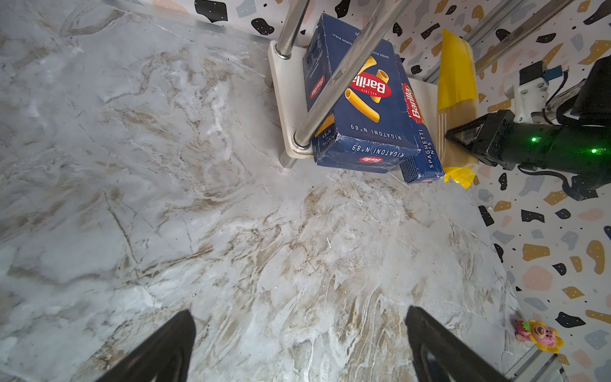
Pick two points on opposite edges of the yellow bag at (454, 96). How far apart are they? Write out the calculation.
Real size ≈ 26.8 cm
Edge pixels: (454, 180), (455, 35)
Size in the image = √((455 − 454)² + (180 − 35)²) = 145 px
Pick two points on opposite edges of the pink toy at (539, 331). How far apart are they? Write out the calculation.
Real size ≈ 4.7 cm
Edge pixels: (535, 344), (543, 323)
Size in the image = √((543 − 535)² + (344 − 323)²) = 22 px
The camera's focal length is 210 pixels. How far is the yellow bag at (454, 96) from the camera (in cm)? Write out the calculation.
Depth = focal length × real size ÷ size in the image = 210 × 26.8 ÷ 145 = 38.8 cm
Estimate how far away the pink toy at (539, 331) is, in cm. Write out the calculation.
Depth = focal length × real size ÷ size in the image = 210 × 4.7 ÷ 22 = 44.9 cm
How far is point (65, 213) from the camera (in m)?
0.233
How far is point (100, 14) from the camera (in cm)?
31.9
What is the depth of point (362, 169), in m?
0.329
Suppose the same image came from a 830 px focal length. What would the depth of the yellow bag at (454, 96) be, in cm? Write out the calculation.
Depth = focal length × real size ÷ size in the image = 830 × 26.8 ÷ 145 = 153.4 cm
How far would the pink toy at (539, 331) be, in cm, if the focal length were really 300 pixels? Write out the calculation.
Depth = focal length × real size ÷ size in the image = 300 × 4.7 ÷ 22 = 64.1 cm
